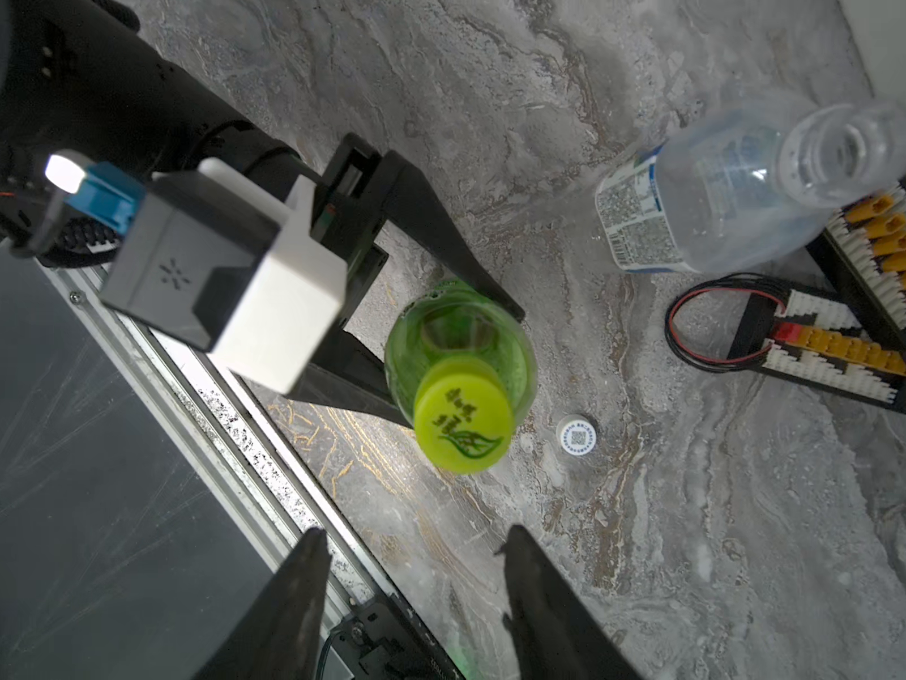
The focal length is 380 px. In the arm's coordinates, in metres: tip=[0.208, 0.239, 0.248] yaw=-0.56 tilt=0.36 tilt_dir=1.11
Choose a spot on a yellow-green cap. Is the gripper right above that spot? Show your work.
Yellow-green cap: pixel (465, 425)
Spot straight below the gripper: (430, 365)
Gap right in the image ~ 0.013 m
Gap up in the image ~ 0.023 m (measured in the arm's xy plane; from this camera angle, the point appears below the landing spot)
Image right, in the arm's axes = (cos(yaw), sin(yaw)) = (cos(-0.56), sin(-0.56)) = (0.847, -0.531)
Image up, in the arm's axes = (-sin(yaw), cos(yaw)) = (0.531, 0.847)
Move = gap right * image right + gap up * image up = 0.013 * (0.847, -0.531) + 0.023 * (0.531, 0.847) = (0.023, 0.013) m
Target = tip + move = (0.208, 0.239) + (0.023, 0.013) = (0.231, 0.252) m
Distance to move = sqrt(0.023**2 + 0.013**2) = 0.026 m
Lined up (within 0.02 m)? 0.026 >= 0.02, so no
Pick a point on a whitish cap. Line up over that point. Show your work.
Whitish cap: pixel (576, 438)
Spot straight below the gripper: (430, 365)
Gap right in the image ~ 0.125 m
Gap up in the image ~ -0.054 m
Image right, in the arm's axes = (cos(yaw), sin(yaw)) = (cos(-0.56), sin(-0.56)) = (0.847, -0.531)
Image up, in the arm's axes = (-sin(yaw), cos(yaw)) = (0.531, 0.847)
Move = gap right * image right + gap up * image up = 0.125 * (0.847, -0.531) + (-0.054) * (0.531, 0.847) = (0.077, -0.112) m
Target = tip + move = (0.208, 0.239) + (0.077, -0.112) = (0.285, 0.127) m
Distance to move = sqrt(0.077**2 + (-0.112)**2) = 0.136 m
Lined up before the move (within 0.02 m)? 0.136 >= 0.02, so no
